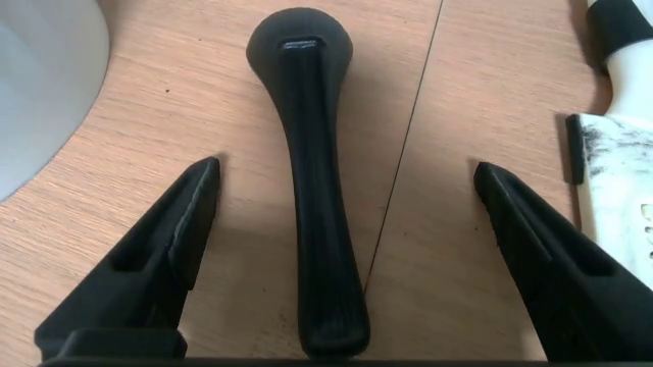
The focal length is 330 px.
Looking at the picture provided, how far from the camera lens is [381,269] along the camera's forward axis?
12.2cm

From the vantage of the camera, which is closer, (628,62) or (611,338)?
(611,338)

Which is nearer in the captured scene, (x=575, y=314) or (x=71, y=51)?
(x=575, y=314)

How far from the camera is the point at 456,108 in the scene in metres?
0.141

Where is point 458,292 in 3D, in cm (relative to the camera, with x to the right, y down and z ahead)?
(4.8, 3.9, 11.9)

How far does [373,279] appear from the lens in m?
0.121

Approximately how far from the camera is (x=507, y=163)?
133mm

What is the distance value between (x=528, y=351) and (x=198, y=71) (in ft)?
0.553

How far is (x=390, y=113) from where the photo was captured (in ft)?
0.462

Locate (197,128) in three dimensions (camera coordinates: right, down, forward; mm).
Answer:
(-53, -23, 140)

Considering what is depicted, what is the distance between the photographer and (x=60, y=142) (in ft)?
0.447

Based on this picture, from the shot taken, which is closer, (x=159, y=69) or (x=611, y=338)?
(x=611, y=338)

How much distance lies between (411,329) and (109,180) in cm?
12.9

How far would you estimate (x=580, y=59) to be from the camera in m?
0.147

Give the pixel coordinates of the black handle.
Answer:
(311, 204)

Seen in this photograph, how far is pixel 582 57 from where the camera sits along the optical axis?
0.484 feet

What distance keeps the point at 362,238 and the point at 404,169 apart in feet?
0.106

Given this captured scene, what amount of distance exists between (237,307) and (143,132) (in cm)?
8.3
